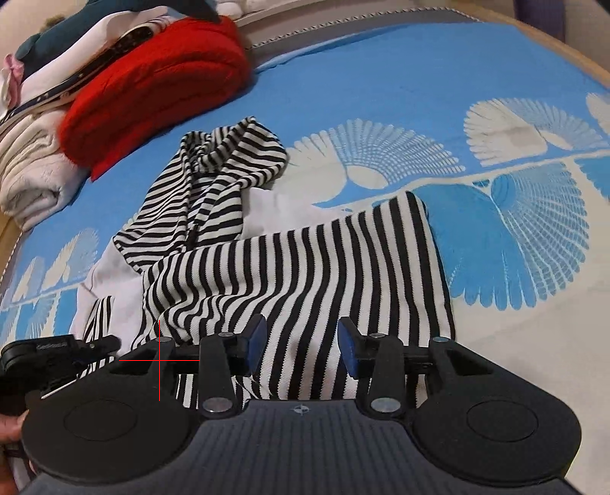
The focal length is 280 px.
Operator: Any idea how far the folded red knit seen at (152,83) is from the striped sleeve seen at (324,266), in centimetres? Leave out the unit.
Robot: 59.3
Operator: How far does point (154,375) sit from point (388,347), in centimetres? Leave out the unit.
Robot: 7.3
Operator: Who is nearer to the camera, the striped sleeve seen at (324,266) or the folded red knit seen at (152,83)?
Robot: striped sleeve
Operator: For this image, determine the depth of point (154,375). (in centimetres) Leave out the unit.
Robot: 6.5
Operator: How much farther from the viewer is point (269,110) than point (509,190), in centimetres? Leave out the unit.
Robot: 25.4
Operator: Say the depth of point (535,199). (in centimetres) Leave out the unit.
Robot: 22.3
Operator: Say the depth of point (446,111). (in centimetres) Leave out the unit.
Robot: 33.9
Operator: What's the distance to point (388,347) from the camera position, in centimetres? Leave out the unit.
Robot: 8.8
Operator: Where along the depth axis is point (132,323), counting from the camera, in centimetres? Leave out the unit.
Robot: 28.7
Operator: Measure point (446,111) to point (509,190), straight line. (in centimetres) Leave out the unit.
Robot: 17.2
